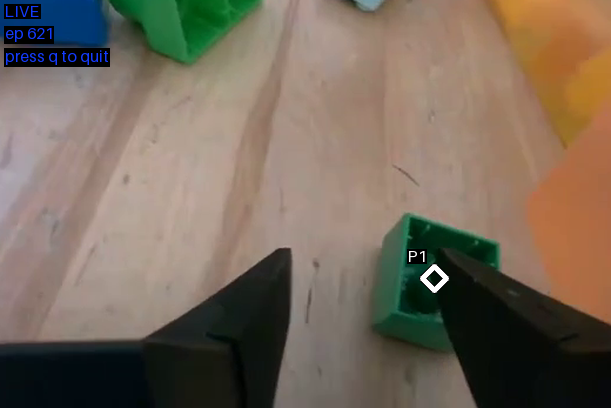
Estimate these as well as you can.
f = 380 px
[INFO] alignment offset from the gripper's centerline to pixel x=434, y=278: Right by 1.8 cm, down by 0.1 cm
